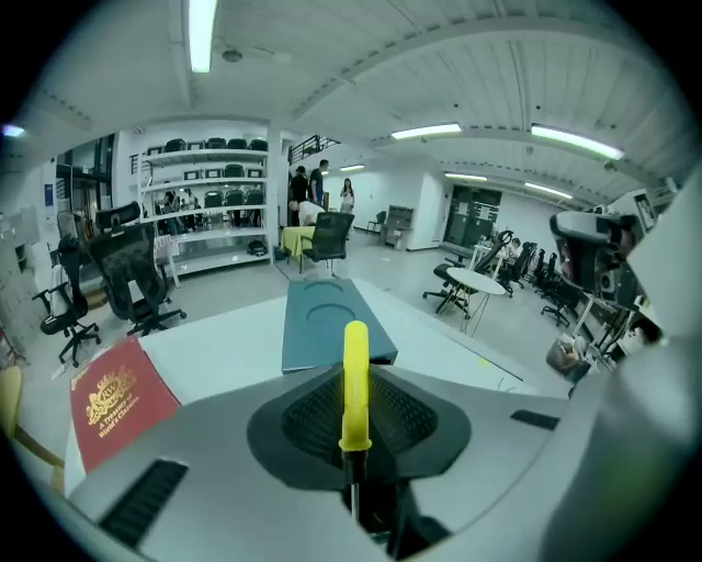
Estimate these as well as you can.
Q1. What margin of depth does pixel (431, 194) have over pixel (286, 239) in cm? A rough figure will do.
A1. Roughly 197cm.

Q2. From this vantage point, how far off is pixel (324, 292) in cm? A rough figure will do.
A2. It's about 34cm away.

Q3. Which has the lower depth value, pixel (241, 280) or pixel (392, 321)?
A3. The closer one is pixel (392, 321).

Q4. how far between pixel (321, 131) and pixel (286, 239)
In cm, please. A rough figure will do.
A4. I get 260cm.

